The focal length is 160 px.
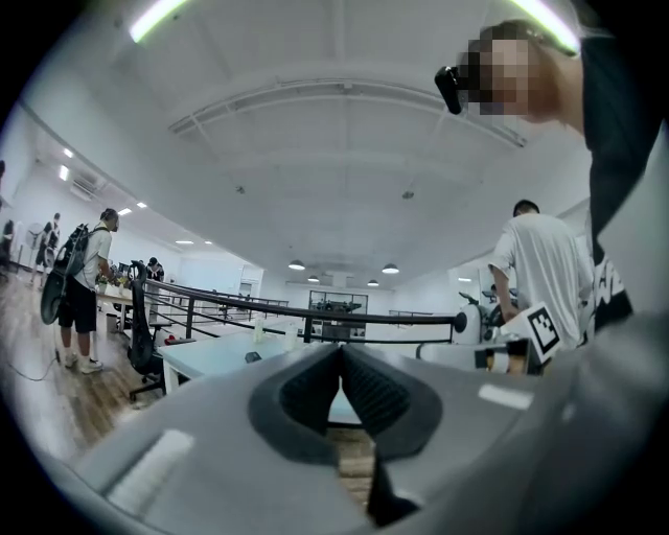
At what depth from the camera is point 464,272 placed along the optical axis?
4.352 metres

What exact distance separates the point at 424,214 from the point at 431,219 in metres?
0.327

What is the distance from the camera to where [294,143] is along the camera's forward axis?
2.336 m

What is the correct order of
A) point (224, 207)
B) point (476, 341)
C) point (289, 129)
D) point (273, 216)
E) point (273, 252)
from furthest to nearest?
point (273, 252)
point (273, 216)
point (224, 207)
point (289, 129)
point (476, 341)

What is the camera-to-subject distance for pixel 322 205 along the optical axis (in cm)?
404.4

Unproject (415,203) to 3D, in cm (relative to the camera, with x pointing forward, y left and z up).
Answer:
(356.7, -190.4, 161.6)

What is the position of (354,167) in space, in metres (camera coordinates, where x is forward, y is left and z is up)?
(2.824, -0.305, 1.996)

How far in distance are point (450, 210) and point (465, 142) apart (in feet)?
6.412

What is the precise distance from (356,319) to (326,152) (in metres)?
2.873

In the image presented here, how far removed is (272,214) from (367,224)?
2.951 meters

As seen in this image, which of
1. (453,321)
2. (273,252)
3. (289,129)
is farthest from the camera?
(273,252)

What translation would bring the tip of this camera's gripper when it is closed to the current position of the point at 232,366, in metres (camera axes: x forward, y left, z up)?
(0.457, 0.497, -0.399)

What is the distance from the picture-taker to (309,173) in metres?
3.050

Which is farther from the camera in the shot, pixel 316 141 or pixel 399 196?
pixel 399 196

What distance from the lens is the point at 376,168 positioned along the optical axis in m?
2.799

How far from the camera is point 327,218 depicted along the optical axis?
4.632 m

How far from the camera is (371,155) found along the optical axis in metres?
2.501

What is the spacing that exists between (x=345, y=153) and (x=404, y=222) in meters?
2.669

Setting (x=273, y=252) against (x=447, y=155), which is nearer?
(x=447, y=155)

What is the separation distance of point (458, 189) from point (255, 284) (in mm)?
7689

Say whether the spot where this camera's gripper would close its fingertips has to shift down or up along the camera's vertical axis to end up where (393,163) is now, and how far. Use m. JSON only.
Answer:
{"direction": "up", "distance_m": 2.057}

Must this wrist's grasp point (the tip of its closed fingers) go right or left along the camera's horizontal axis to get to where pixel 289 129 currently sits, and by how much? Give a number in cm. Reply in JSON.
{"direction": "left", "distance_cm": 84.7}

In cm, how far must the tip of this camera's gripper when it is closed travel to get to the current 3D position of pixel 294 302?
924.3

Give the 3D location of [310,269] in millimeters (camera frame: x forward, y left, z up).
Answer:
(8310, 1529, -88)

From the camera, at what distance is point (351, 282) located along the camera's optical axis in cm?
830.0

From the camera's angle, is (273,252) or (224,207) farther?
(273,252)

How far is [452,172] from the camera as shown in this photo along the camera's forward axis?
2487 millimetres
